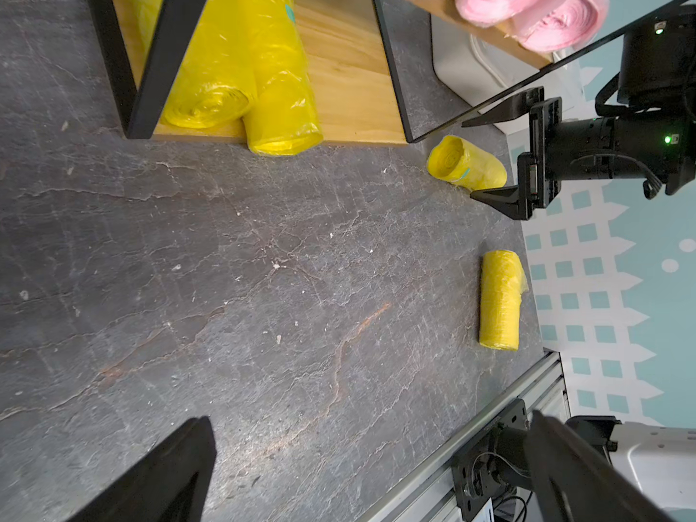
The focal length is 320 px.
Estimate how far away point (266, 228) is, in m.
0.260
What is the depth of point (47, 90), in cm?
18.1
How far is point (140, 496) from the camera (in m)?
0.073
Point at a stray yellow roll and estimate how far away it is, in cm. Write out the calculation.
Location: (504, 283)
Opposite edges: (481, 299), (521, 300)
Apparent size = sqrt((521 - 481)**2 + (300 - 299)**2) = 40 px
Real size ~ 5.2 cm
Depth = focal length * real size / apparent size = 320 * 5.2 / 40 = 41.6 cm
